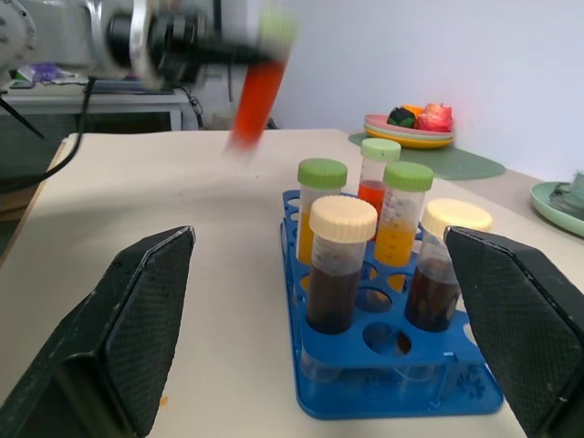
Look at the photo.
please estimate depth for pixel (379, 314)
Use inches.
Approx. 8.9 in.
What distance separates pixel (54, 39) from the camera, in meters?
Approx. 0.274 m.
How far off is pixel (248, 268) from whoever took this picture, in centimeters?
Approx. 33.5 cm.
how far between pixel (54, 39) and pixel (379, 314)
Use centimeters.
Approx. 31.3 cm.
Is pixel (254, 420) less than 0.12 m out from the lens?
No.
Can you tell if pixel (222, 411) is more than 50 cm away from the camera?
No.
